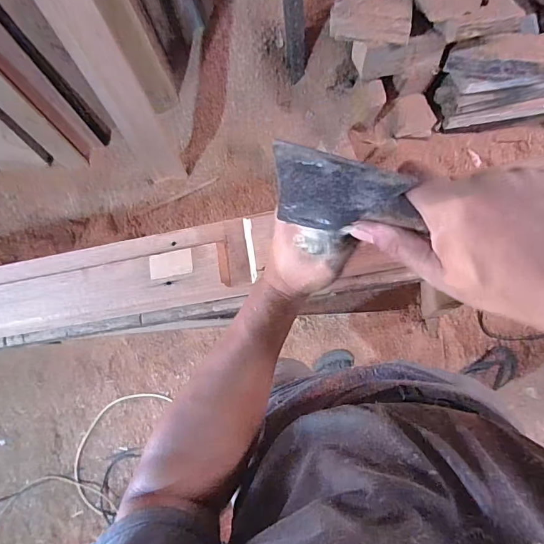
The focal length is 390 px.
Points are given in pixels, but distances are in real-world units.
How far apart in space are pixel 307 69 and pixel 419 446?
1.110 m

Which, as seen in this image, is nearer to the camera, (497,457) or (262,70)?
(497,457)

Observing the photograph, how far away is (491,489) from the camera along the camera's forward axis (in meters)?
0.219

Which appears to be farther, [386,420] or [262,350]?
[262,350]

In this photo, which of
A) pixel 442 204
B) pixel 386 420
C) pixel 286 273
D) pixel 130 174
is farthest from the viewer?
pixel 130 174

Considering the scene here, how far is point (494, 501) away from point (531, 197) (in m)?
0.176

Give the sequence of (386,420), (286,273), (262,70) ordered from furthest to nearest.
1. (262,70)
2. (286,273)
3. (386,420)

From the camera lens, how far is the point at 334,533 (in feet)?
0.644

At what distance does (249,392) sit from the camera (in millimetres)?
355

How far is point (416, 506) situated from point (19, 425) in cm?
158.5

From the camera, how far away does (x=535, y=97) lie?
122.2 cm

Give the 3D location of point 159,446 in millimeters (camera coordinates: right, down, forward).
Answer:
(-102, 160, 336)

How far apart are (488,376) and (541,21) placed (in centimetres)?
105.7

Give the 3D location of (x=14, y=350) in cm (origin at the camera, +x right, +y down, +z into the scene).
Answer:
(-94.4, 29.5, 138.2)

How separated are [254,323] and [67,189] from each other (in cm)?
112.4

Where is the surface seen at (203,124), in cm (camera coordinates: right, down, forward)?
(-20.9, -43.9, 120.7)

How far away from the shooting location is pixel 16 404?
1369 millimetres

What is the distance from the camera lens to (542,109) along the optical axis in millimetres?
1259

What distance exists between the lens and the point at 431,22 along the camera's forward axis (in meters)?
1.006

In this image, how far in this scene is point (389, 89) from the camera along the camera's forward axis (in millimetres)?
1108

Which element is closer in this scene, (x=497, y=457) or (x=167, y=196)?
(x=497, y=457)

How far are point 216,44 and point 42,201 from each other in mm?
724

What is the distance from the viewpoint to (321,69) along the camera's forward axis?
1130mm
